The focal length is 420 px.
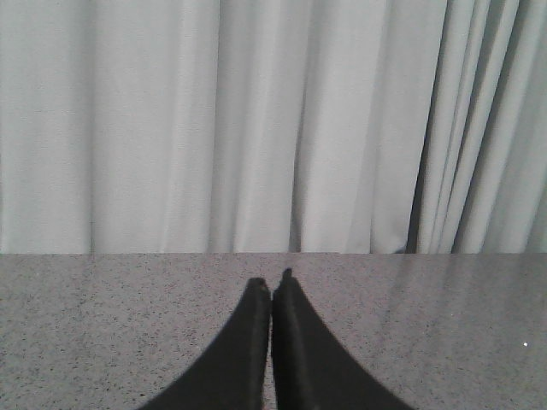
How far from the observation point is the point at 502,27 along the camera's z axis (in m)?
0.690

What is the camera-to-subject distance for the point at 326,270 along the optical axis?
0.636 m

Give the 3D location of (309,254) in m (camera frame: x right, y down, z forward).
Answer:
(0.059, 0.108, 0.689)

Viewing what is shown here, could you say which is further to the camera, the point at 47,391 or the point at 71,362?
the point at 71,362

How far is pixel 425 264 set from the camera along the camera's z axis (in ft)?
2.362

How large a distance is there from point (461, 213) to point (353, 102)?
0.321 meters

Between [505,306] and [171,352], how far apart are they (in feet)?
1.565

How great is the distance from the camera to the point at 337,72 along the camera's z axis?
24.93 inches

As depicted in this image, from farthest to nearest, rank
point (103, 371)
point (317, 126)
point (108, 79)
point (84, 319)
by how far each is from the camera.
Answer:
1. point (317, 126)
2. point (108, 79)
3. point (84, 319)
4. point (103, 371)

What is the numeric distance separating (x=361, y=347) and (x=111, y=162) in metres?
0.404

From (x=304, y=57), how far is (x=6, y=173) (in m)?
0.421

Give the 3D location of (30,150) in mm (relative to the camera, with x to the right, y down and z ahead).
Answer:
(-300, -46, 525)

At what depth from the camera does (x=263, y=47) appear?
58.0 cm

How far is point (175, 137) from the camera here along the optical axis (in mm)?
569

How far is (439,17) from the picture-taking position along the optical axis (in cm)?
65.8

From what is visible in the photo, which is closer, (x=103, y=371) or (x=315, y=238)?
(x=103, y=371)

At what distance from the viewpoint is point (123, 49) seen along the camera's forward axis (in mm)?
552

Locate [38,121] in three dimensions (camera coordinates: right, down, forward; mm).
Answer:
(-286, -81, 517)

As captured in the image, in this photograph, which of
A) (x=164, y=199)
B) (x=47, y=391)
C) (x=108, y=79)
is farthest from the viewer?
(x=164, y=199)

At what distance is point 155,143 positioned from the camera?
23.06 inches

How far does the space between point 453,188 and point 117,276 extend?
1.907 ft

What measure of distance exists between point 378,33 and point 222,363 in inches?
24.51

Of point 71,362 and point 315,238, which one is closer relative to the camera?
point 71,362
